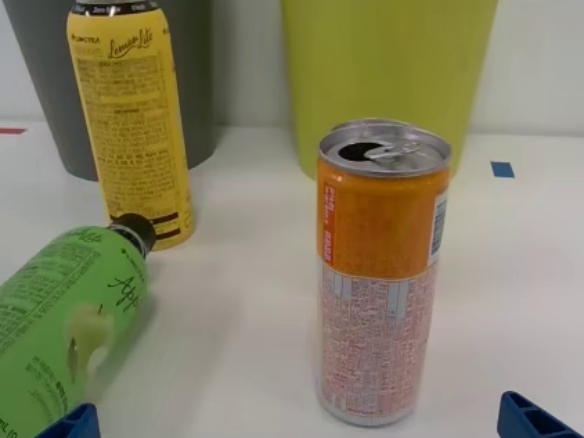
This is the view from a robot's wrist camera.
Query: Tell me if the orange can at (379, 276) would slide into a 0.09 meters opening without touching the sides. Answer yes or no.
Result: yes
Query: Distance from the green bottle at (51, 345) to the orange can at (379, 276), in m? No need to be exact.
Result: roughly 0.15 meters
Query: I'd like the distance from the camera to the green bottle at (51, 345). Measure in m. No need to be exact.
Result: roughly 0.24 meters
